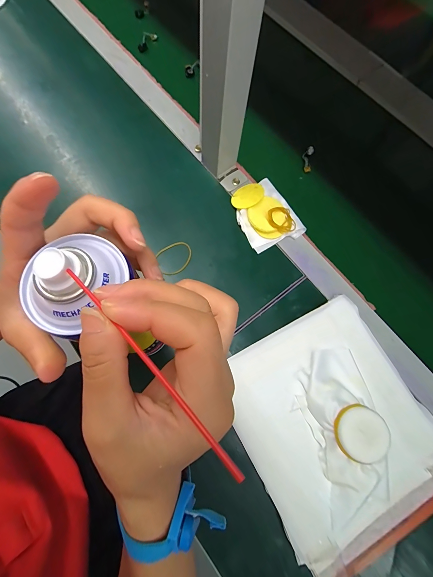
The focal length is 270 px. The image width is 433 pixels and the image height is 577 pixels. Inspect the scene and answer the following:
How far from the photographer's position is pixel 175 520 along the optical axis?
163 mm

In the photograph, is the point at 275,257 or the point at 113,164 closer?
the point at 275,257

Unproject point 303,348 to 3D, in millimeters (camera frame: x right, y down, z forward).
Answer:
(107, 75, 338)

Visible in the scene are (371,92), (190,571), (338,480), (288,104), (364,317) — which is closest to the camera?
(190,571)

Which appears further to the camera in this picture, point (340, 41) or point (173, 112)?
point (340, 41)

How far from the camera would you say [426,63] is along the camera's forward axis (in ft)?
2.571

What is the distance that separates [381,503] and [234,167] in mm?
463

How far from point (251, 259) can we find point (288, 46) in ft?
2.638

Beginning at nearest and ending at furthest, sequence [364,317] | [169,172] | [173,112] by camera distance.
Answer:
[364,317], [169,172], [173,112]

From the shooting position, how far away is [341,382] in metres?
0.325

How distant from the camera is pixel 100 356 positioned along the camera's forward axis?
4.62 inches

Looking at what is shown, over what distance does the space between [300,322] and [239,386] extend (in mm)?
113

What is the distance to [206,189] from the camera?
416 millimetres

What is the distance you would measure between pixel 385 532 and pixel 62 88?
2.568 feet

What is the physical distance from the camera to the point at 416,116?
494 mm

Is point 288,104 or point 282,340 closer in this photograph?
point 282,340

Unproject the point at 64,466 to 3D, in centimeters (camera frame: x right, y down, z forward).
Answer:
(-18.1, 21.3, 32.4)

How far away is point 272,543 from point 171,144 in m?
0.544

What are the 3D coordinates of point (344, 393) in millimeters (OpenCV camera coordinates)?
(149, 122, 320)

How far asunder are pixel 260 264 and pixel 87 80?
45.6 cm

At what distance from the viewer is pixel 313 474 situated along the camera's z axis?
30.8 cm

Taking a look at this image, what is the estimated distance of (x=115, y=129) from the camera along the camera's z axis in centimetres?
45.3

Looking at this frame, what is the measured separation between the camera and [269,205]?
1.277ft
